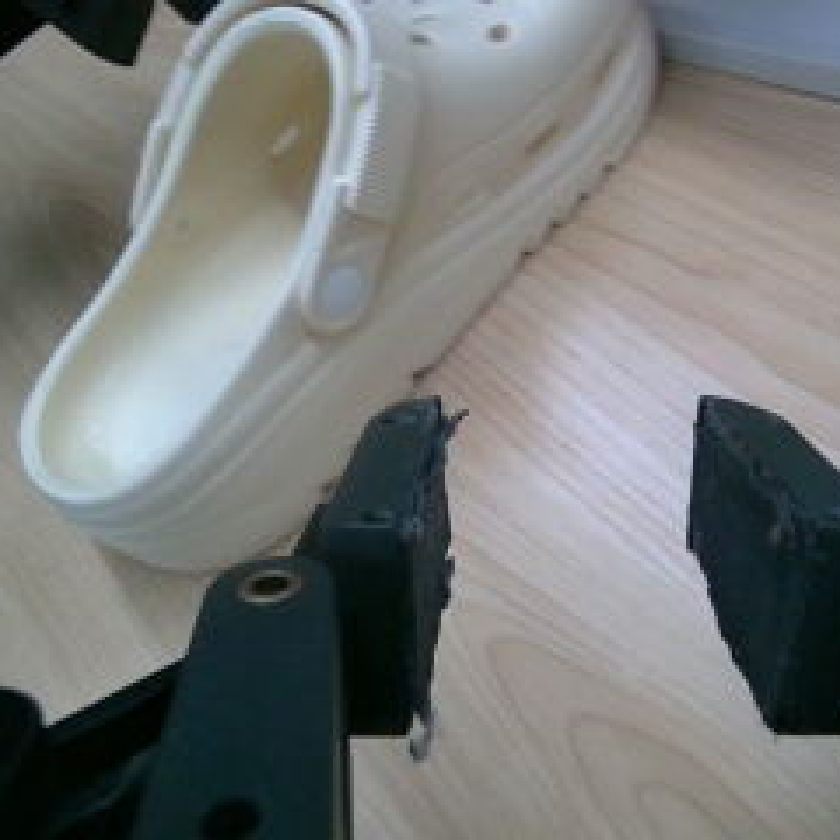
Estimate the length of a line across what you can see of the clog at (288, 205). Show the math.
True span ≈ 11.3 cm
Opposite edges: (165, 97), (447, 344)
Span in pixels = √((447 − 165)² + (344 − 97)²) = 375 px
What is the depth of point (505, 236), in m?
0.254
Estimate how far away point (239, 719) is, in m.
0.055
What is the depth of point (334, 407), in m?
0.226
